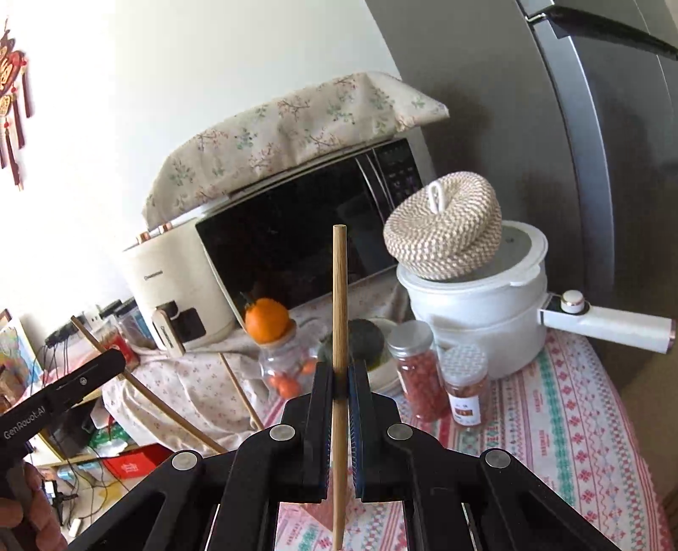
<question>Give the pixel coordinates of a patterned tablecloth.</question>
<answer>(x=564, y=407)</answer>
